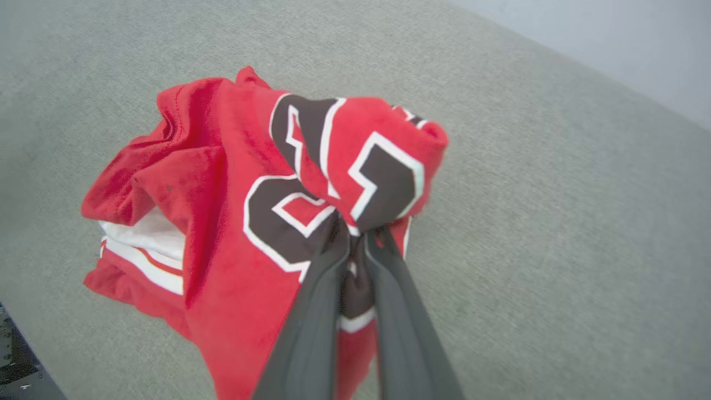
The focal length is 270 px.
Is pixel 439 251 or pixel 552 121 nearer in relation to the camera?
pixel 439 251

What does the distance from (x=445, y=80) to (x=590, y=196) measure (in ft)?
0.487

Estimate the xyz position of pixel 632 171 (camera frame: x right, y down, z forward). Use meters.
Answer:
(0.227, -0.021, 0.212)

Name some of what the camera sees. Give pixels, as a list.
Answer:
- garment (233, 222)

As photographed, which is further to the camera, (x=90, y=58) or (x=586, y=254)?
(x=90, y=58)

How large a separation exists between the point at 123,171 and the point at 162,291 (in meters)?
0.066

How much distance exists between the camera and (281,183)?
0.109 m

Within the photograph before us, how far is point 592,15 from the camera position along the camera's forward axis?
1.177 ft

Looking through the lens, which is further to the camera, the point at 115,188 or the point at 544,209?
the point at 544,209

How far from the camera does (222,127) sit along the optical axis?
0.134 m

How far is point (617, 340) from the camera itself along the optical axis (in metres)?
0.161

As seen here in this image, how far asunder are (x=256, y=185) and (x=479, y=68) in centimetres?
24.3

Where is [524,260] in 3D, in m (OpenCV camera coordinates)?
(0.113, 0.042, 0.178)

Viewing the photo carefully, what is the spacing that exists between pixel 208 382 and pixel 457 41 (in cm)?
34.9

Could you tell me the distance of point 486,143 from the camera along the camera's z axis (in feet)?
0.706

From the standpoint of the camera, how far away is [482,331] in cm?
16.2

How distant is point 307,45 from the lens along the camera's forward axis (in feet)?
0.851

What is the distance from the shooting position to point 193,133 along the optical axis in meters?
0.145
